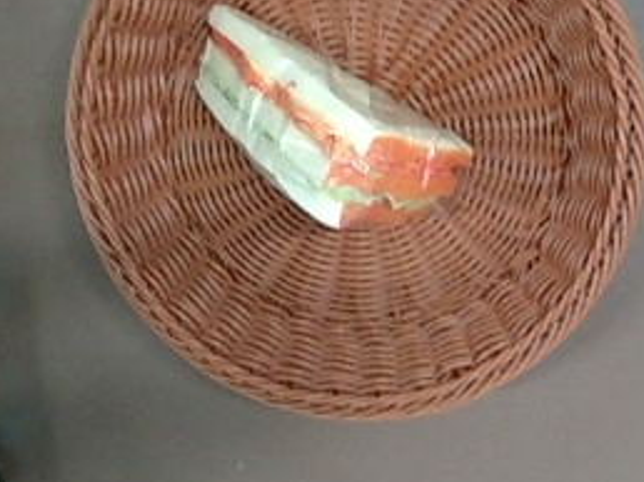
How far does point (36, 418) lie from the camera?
616mm

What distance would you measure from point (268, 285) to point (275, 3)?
0.510ft

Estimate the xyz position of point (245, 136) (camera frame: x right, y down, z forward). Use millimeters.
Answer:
(-35, -50, 476)

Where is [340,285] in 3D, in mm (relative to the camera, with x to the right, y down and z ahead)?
(12, 26, 556)

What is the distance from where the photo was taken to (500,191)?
53.2cm

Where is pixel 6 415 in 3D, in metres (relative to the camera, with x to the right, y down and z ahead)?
(-0.193, 0.109, 0.619)

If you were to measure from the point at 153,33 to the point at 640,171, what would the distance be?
26.1cm

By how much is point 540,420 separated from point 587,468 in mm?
43

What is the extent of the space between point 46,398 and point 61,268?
0.276 feet

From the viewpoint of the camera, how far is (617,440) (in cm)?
56.1

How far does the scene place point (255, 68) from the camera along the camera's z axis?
472 millimetres

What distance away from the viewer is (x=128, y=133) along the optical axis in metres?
0.535

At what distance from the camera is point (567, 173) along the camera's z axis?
516mm

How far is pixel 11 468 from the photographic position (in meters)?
0.627

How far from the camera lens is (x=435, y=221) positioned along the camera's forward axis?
0.542 m

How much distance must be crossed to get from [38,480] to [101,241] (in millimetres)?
191

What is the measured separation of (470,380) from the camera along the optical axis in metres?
0.510

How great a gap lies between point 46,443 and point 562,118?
14.62 inches
